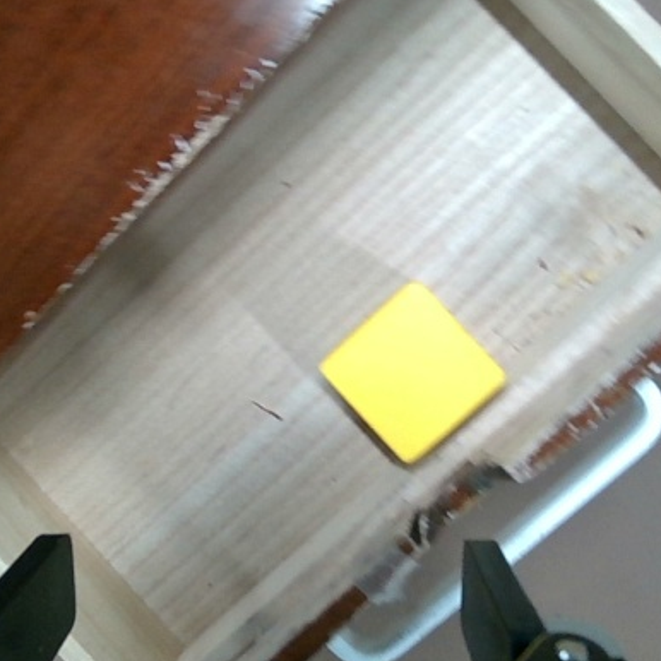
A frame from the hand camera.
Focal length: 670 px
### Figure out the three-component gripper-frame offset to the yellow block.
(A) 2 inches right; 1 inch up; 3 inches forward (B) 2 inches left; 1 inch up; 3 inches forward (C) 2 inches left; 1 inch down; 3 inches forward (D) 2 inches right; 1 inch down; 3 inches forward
A

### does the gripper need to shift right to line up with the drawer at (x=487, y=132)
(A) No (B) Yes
B

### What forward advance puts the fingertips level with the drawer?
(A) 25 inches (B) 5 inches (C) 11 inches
B

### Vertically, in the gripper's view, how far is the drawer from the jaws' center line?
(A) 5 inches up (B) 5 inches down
A

